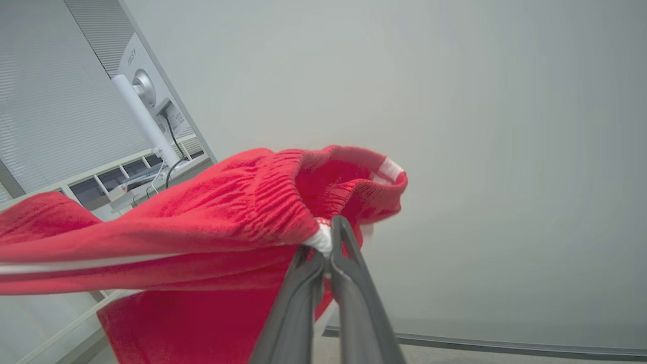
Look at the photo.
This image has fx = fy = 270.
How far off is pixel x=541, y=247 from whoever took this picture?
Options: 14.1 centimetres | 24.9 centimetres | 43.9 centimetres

43.9 centimetres

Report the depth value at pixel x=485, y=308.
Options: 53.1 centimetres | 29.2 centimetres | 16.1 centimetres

53.1 centimetres

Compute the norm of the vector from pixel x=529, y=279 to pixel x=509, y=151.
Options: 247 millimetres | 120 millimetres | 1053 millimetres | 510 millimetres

247 millimetres

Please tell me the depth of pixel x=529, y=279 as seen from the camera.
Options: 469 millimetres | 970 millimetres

469 millimetres

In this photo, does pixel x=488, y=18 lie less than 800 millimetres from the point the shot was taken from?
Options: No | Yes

Yes

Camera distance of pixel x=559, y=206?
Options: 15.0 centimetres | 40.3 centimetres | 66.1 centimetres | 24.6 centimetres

40.3 centimetres

